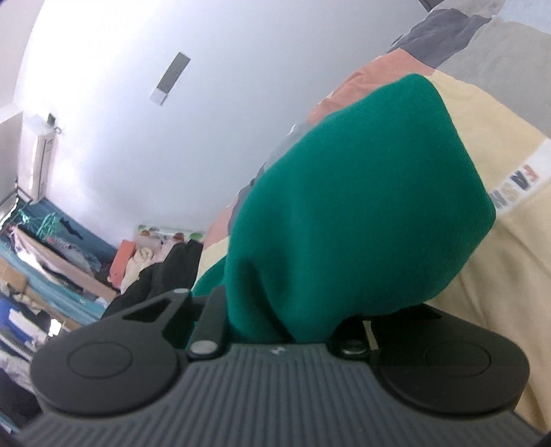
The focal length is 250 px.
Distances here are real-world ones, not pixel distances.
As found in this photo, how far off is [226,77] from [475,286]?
1385 millimetres

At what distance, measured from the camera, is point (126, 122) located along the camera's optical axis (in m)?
1.324

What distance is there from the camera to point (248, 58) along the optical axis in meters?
1.142

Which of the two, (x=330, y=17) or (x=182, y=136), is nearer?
(x=330, y=17)

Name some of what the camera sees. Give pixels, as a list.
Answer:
- green garment [362,206]
- cream cover [510,275]

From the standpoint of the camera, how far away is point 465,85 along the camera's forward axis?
8.24 inches

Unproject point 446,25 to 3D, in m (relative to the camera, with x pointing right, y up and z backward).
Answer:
(0.284, 0.322, -0.274)

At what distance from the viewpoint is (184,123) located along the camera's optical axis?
53.35 inches

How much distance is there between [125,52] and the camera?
1051 mm

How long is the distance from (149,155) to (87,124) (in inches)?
21.58

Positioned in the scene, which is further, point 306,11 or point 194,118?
point 194,118

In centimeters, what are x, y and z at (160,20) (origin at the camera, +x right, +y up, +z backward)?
(-63.4, 103.9, -96.6)

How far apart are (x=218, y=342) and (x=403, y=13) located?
5.174ft

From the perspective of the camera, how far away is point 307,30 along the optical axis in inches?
41.27

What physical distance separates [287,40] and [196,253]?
3.648ft

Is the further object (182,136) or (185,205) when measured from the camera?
(185,205)

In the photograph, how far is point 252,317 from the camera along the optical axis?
0.219ft

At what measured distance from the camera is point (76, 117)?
125.7 centimetres
